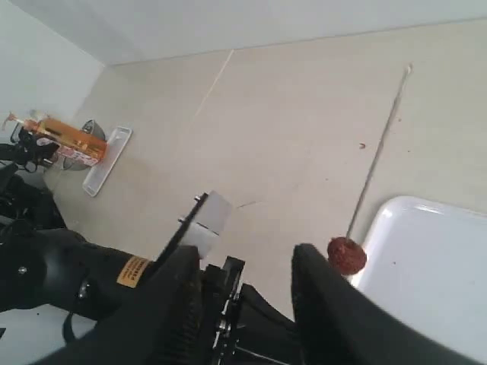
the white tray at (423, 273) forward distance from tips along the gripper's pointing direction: 227 mm
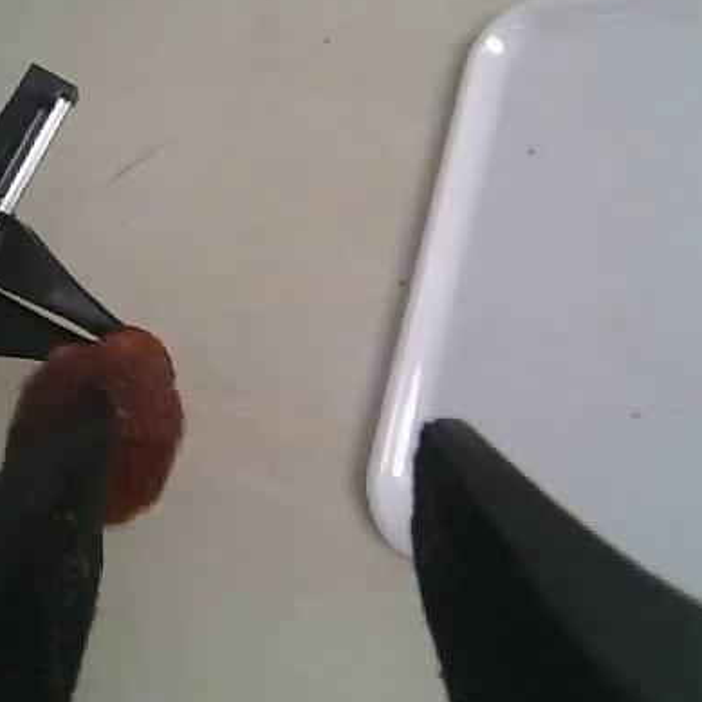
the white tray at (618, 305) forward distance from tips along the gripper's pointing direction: 228 mm
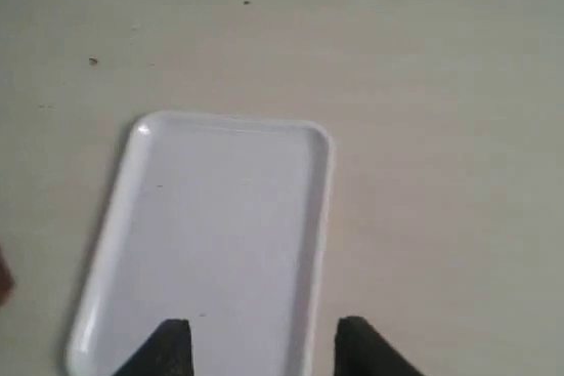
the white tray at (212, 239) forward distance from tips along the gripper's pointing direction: 302 mm
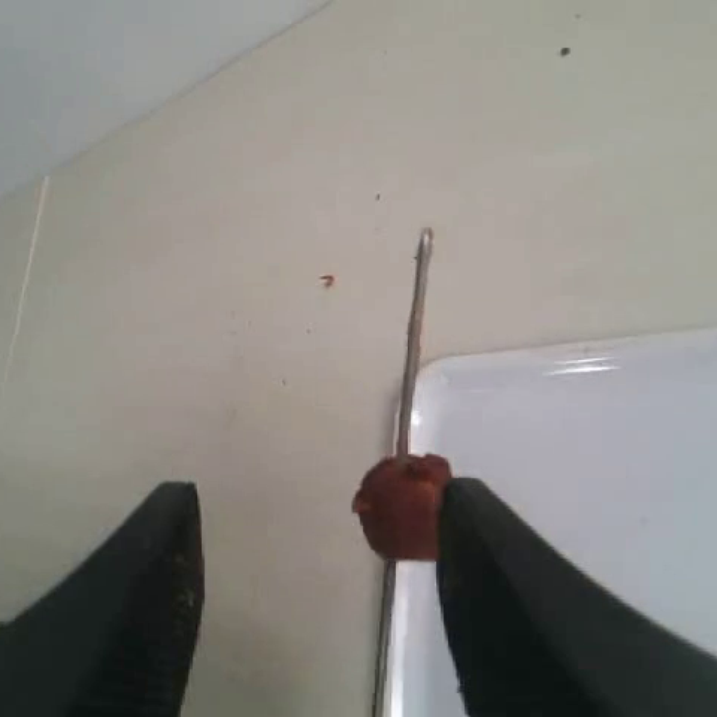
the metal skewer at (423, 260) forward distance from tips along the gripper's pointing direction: 274 mm
